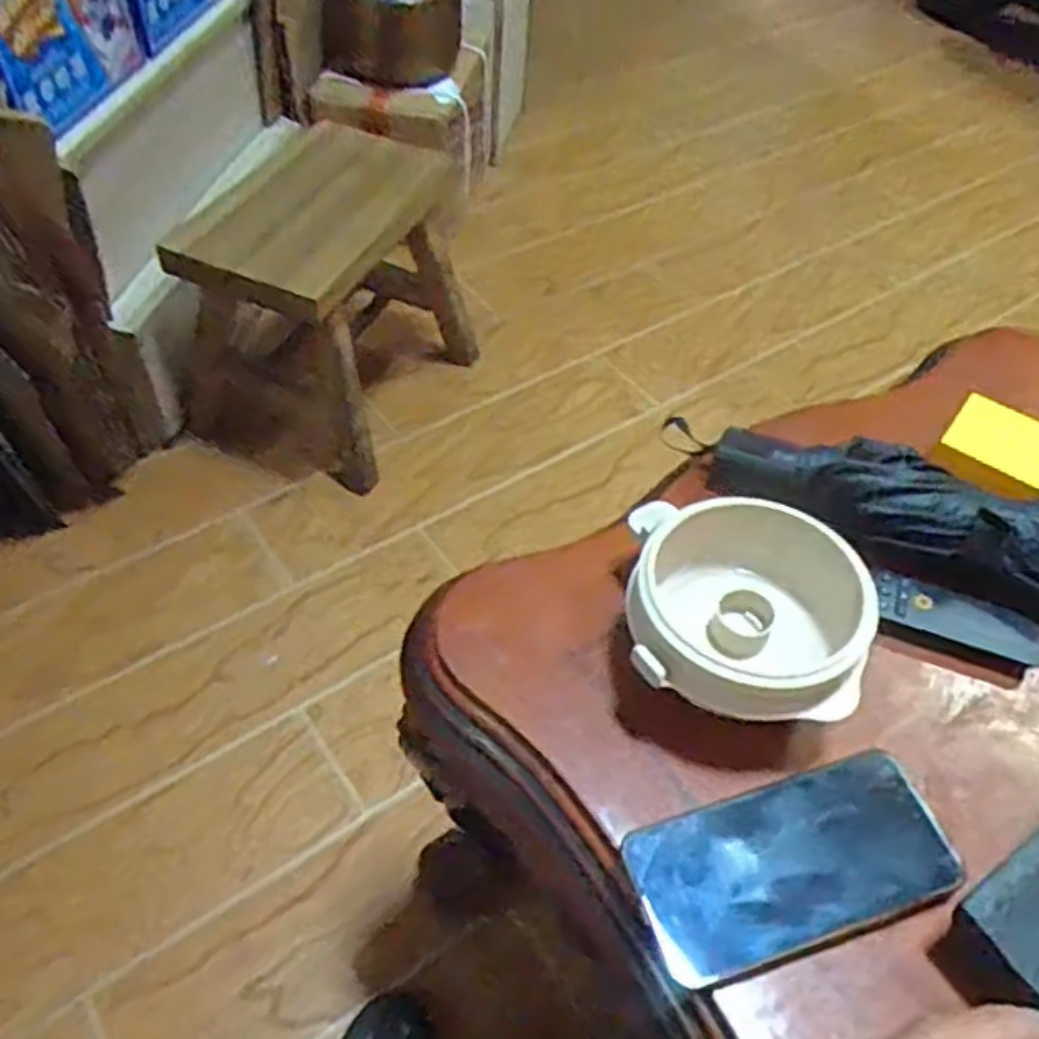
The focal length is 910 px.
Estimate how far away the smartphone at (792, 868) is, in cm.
44.5
